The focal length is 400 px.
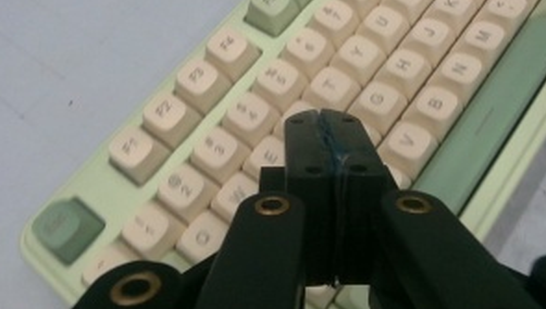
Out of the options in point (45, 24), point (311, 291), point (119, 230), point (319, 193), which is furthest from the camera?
point (45, 24)

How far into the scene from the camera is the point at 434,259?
0.202 feet

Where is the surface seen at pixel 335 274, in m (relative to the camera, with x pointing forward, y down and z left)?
(0.088, 0.027, -0.014)

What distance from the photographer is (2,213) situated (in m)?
0.202

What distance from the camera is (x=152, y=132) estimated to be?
0.161 m

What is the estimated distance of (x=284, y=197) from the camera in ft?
0.265

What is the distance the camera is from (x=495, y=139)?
0.138m

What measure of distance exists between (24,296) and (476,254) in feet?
0.620

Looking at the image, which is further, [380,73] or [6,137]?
[6,137]

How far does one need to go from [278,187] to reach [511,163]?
97mm

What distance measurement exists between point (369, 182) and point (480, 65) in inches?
3.89

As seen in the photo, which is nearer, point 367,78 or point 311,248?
point 311,248

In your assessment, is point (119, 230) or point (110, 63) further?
point (110, 63)

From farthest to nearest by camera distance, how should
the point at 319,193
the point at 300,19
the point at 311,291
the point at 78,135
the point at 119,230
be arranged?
the point at 78,135
the point at 300,19
the point at 119,230
the point at 311,291
the point at 319,193

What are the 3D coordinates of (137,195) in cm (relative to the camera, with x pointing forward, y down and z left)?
(15.7, 1.6, 5.2)

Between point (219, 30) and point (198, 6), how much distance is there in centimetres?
8.0

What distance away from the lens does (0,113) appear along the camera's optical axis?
234 mm

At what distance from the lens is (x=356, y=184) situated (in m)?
0.083

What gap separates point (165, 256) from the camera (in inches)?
5.56

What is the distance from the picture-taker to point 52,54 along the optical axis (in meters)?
0.248

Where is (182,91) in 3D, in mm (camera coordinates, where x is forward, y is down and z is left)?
(165, -25, 36)

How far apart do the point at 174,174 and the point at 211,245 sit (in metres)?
0.030
